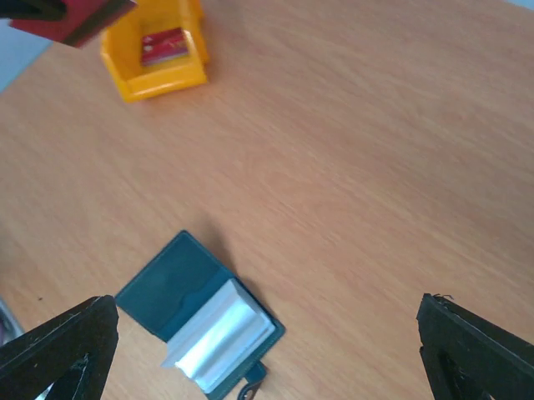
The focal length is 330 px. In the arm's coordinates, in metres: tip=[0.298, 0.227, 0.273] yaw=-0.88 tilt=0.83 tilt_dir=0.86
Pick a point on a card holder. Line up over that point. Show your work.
Card holder: at (168, 297)
Going straight down, the gripper lands at: (314, 318)
Offset right in the picture ≈ -0.149 m
Offset up in the picture ≈ 0.018 m
Picture right, in the arm's axes = (cos(yaw), sin(yaw)) = (cos(-0.88), sin(-0.88)) = (0.637, -0.771)
Picture up, in the arm's axes = (-sin(yaw), cos(yaw)) = (0.771, 0.637)
Move = offset right × picture right + offset up × picture up = -0.149 × (0.637, -0.771) + 0.018 × (0.771, 0.637) = (-0.081, 0.126) m
Goal = tip + move = (0.298, 0.227) + (-0.081, 0.126) = (0.217, 0.353) m
Distance to move = √((-0.081)² + 0.126²) = 0.150 m
Already lined up (within 0.02 m)? 0.150 ≥ 0.02, so no
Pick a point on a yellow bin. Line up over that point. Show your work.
Yellow bin: at (138, 82)
Going straight down, the gripper lands at: (314, 318)
Offset right in the picture ≈ -0.214 m
Offset up in the picture ≈ 0.291 m
Picture right, in the arm's axes = (cos(yaw), sin(yaw)) = (cos(-0.88), sin(-0.88)) = (0.637, -0.771)
Picture up, in the arm's axes = (-sin(yaw), cos(yaw)) = (0.771, 0.637)
Move = offset right × picture right + offset up × picture up = -0.214 × (0.637, -0.771) + 0.291 × (0.771, 0.637) = (0.088, 0.350) m
Goal = tip + move = (0.298, 0.227) + (0.088, 0.350) = (0.386, 0.577) m
Distance to move = √(0.088² + 0.350²) = 0.361 m
Already lined up (within 0.02 m)? 0.361 ≥ 0.02, so no
